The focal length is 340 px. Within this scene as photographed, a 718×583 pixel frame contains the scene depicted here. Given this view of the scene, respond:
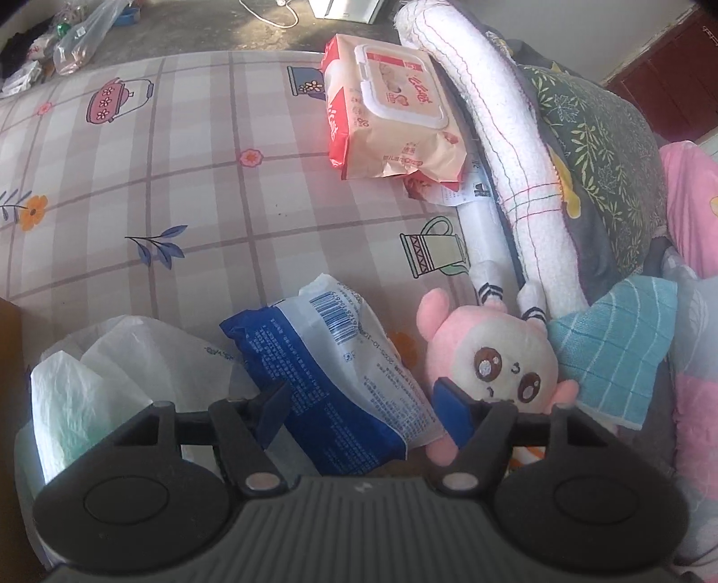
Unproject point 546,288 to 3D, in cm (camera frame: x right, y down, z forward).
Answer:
(15.2, -1.6, 24.9)

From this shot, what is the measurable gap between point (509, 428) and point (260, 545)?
2.71 inches

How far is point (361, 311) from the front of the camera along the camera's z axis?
203 millimetres

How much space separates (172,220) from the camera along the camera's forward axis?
0.218 metres

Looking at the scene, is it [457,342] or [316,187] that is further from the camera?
[316,187]

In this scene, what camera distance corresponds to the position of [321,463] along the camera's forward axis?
0.568 feet

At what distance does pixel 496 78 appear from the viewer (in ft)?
0.802

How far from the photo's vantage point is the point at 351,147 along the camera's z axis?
0.231m

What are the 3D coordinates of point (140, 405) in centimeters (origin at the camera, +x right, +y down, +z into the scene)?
(-9.1, 4.0, 11.1)

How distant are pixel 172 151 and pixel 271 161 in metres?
0.089

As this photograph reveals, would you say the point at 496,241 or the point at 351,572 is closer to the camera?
the point at 351,572

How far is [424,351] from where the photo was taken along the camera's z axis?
25.6cm

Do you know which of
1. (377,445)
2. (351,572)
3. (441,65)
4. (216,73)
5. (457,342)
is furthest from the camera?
(441,65)

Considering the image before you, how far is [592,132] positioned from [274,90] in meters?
0.342

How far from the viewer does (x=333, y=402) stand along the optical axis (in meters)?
0.181

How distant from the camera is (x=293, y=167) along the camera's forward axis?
260 mm

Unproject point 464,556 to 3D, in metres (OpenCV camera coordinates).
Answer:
(0.015, 0.038, 0.039)

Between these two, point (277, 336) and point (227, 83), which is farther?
point (227, 83)

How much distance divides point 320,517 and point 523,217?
27.4 cm

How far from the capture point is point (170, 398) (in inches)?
4.81

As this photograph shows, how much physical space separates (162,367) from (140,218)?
0.150 meters

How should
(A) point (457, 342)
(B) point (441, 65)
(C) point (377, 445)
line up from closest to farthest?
(C) point (377, 445) → (A) point (457, 342) → (B) point (441, 65)

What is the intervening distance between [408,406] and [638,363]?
0.668 ft
